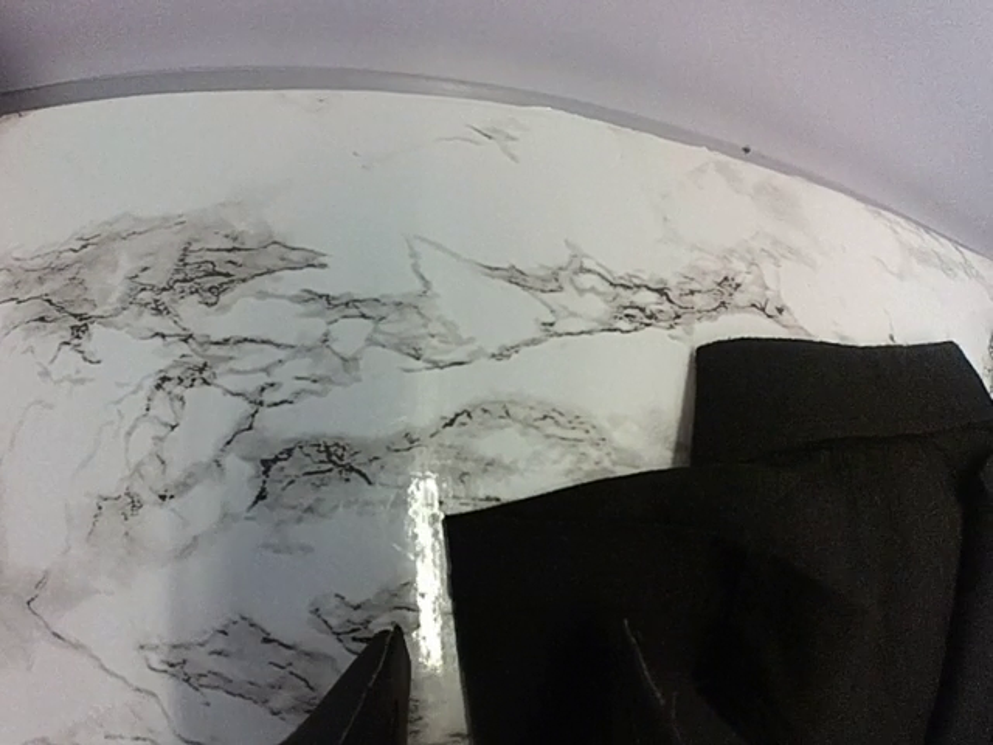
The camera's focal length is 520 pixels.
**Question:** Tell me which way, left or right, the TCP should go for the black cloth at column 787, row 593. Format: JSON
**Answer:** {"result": "right"}

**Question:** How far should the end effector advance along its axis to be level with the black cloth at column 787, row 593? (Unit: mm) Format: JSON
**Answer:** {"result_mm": 9}

